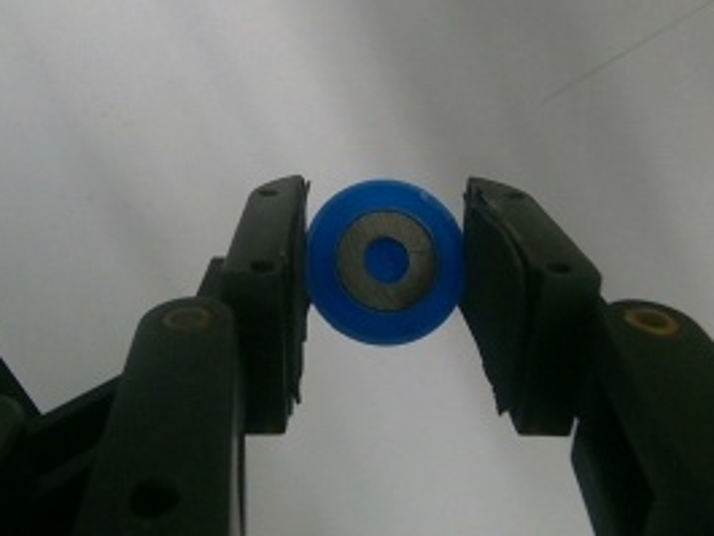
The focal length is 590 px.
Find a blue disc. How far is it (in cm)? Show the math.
Pixel: (383, 235)
Endpoints: (385, 181), (385, 343)
Size in the image = 343 − 181 = 162 px
Actual size ≈ 2.5 cm
Distance = focal length × actual size / size in the image = 590 × 2.5 / 162 = 9.1 cm
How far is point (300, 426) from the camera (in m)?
0.216
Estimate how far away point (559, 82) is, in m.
0.198
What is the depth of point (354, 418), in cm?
21.7
